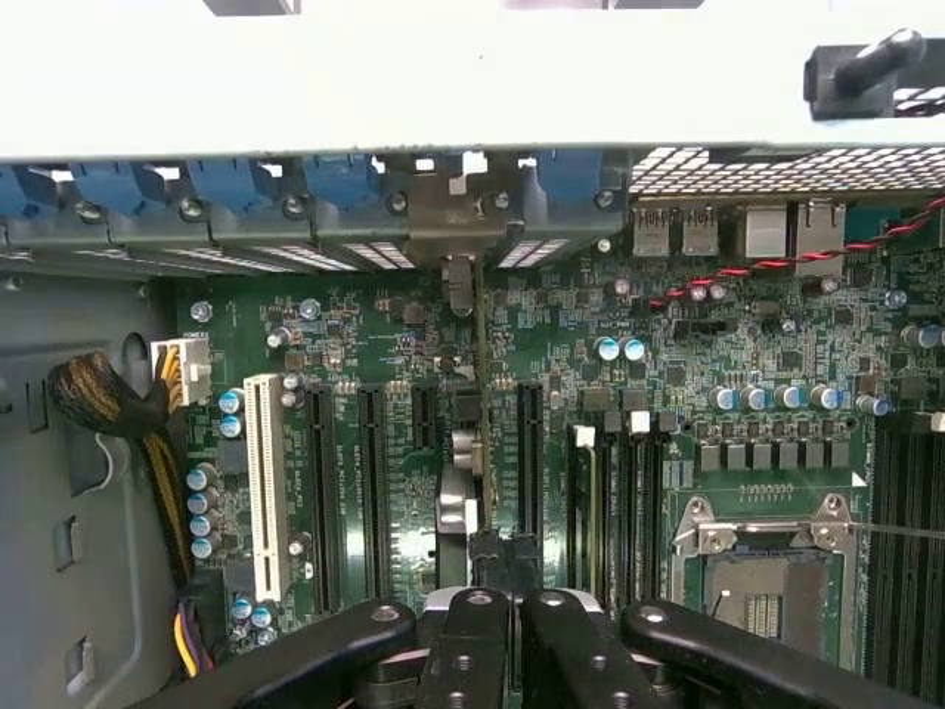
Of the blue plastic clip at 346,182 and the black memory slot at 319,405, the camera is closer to the blue plastic clip.
